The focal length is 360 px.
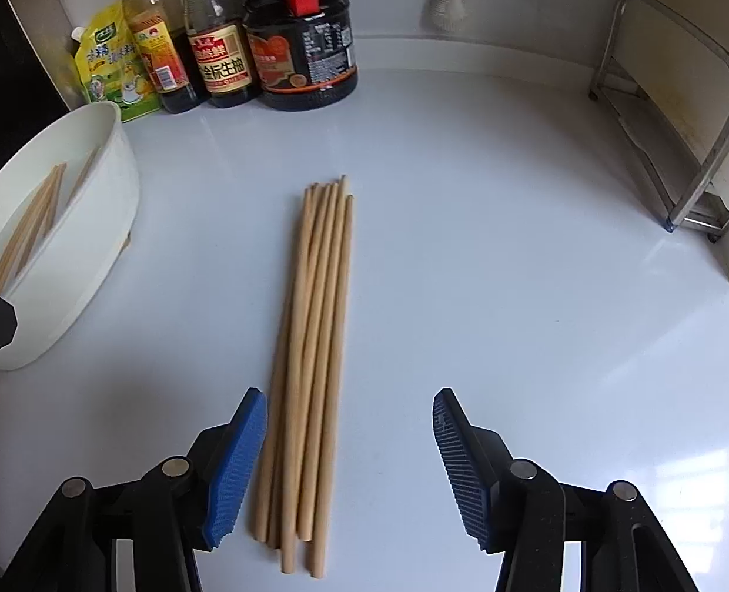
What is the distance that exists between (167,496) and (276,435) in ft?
0.388

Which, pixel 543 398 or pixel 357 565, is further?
pixel 543 398

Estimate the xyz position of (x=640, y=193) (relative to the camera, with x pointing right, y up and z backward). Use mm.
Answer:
(256, 98, -253)

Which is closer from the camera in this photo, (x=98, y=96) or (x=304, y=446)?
(x=304, y=446)

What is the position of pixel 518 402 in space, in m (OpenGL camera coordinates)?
(0.085, -0.057, -0.179)

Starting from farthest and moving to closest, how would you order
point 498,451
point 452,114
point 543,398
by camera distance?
point 452,114, point 543,398, point 498,451

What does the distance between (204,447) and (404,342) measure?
0.135 meters

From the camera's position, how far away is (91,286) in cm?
21.4

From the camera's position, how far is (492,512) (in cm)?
6.5

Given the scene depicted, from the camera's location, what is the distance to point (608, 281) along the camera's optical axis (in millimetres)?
211

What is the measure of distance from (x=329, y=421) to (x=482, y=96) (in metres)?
0.342

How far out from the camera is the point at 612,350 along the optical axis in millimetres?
188

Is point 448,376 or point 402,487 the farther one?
point 448,376

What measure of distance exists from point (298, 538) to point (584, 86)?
1.698ft

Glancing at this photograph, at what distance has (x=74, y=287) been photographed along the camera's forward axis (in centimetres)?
19.6

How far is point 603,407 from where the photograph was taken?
0.172 metres

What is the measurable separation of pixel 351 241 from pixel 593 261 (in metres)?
0.172

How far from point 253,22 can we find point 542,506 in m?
0.370

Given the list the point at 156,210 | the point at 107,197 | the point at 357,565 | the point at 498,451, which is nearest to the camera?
the point at 498,451

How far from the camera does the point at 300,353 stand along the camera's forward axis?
0.192 metres

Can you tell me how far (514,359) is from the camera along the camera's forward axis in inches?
7.54

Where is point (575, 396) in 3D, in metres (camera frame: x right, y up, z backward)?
(0.123, -0.056, -0.177)

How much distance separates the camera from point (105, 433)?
0.179 m
